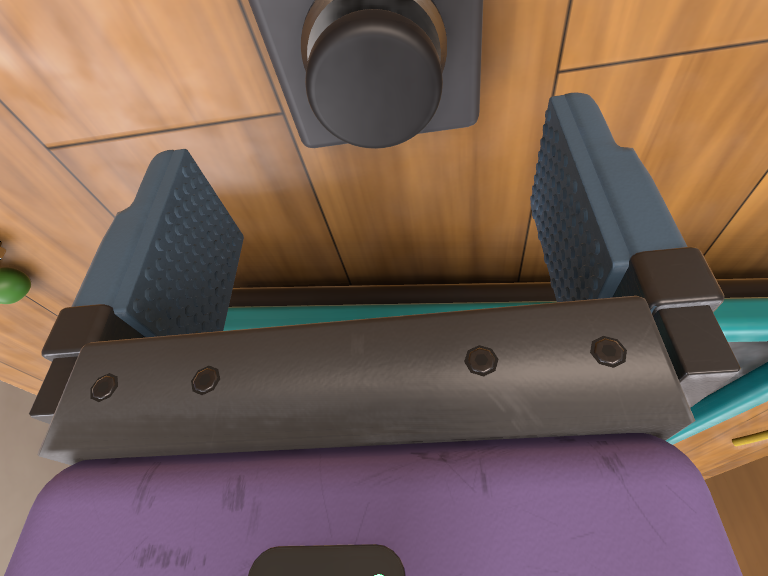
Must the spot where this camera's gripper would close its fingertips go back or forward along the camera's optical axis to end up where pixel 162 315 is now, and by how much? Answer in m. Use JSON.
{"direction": "back", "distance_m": 0.027}

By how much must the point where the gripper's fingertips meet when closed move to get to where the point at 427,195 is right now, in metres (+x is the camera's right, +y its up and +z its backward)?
(0.032, 0.027, -0.152)

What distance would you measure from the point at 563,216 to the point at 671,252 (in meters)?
0.030

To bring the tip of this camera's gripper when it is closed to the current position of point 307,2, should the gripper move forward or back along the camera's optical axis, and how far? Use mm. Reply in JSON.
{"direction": "forward", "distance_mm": 35}

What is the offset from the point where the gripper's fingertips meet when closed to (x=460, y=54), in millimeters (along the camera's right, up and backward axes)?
(36, 65, -53)

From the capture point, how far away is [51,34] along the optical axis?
0.636 feet

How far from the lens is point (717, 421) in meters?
0.460

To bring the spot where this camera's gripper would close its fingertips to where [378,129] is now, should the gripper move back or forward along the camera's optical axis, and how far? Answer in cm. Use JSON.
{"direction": "forward", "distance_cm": 4.7}

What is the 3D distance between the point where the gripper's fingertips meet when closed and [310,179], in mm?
150

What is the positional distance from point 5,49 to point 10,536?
101.40 inches

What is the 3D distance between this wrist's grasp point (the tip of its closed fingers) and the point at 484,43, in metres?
0.119

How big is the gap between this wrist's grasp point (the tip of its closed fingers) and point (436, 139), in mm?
131

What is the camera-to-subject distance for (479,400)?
0.060m

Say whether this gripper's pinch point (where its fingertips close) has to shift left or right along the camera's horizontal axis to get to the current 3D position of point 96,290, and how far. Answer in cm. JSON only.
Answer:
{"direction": "left", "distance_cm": 5.7}

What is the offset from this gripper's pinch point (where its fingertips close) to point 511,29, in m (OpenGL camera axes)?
(0.061, 0.084, -0.067)

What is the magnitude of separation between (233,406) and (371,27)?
0.430 feet

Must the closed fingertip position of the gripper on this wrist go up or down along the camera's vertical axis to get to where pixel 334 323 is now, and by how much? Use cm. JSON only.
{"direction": "down", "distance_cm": 3.8}

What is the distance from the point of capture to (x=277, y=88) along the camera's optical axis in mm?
217

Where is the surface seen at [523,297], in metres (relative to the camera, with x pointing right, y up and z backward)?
(0.101, -0.007, -0.313)

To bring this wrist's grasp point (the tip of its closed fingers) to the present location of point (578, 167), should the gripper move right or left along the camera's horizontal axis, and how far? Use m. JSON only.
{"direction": "right", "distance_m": 0.045}
